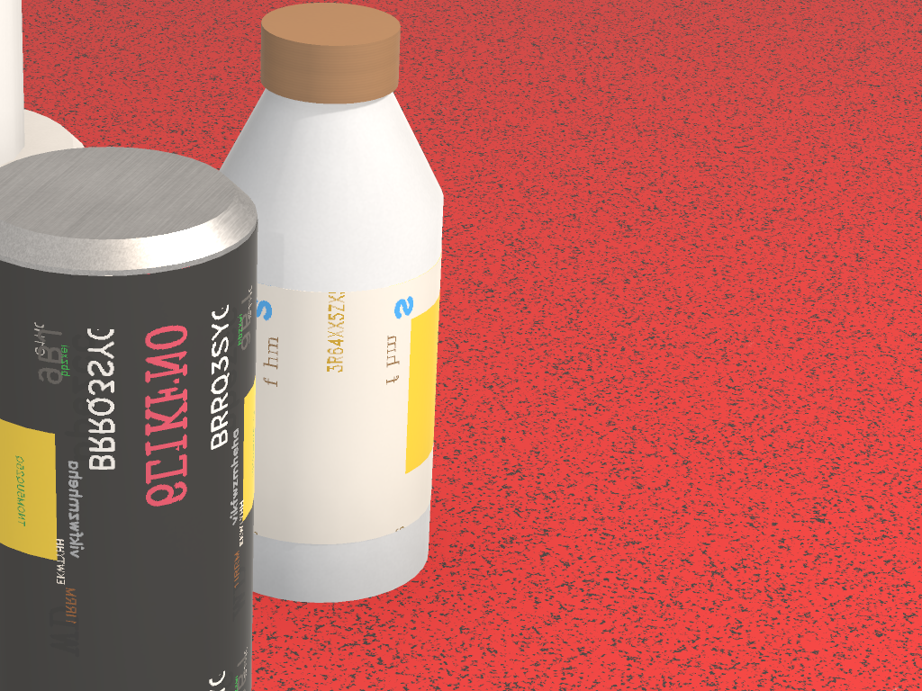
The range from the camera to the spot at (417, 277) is 617 millimeters.
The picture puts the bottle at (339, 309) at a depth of 609 millimeters.
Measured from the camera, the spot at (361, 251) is 605 millimeters away.
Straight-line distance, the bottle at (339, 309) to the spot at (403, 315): 16 millimeters.
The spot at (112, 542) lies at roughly 498 millimeters from the camera.
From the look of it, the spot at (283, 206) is 604 millimeters from the camera.
